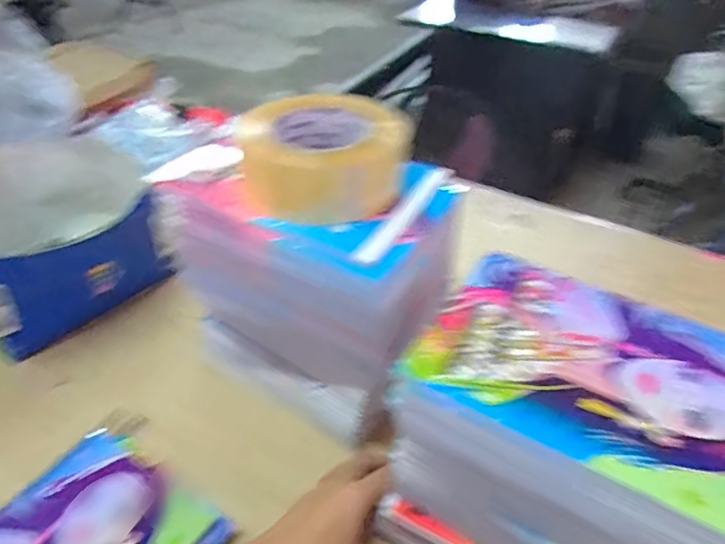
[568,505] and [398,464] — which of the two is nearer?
[568,505]

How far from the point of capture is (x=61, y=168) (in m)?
0.749

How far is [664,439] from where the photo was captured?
305 mm

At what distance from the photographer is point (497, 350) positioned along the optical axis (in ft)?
1.158

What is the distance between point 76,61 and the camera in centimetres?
128.6

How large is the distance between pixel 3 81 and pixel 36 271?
41.2 centimetres

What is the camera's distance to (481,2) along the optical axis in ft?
7.883

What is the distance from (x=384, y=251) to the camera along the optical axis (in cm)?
40.6

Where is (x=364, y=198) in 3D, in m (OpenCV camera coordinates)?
(0.001, -0.056, 0.431)

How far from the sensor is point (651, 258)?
31.65 inches

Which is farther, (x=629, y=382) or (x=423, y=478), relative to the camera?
(x=423, y=478)

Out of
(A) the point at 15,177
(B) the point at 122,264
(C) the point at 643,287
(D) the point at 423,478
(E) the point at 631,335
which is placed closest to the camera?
(E) the point at 631,335

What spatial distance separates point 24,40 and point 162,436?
74.2 cm

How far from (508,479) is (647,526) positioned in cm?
7.8

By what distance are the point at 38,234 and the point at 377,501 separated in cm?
59.1

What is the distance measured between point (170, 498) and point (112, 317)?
30.7cm

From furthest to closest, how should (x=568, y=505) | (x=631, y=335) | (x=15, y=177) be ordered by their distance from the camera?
(x=15, y=177)
(x=631, y=335)
(x=568, y=505)

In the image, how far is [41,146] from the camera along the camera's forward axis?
2.365 feet

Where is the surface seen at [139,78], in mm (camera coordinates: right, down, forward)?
(-471, -410, 1198)

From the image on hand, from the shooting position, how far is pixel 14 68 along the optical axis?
2.782 ft

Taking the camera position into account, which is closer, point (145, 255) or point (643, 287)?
point (145, 255)

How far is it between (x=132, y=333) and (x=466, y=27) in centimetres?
224.6

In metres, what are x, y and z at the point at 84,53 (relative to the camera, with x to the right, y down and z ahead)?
(-0.650, -0.512, 1.325)
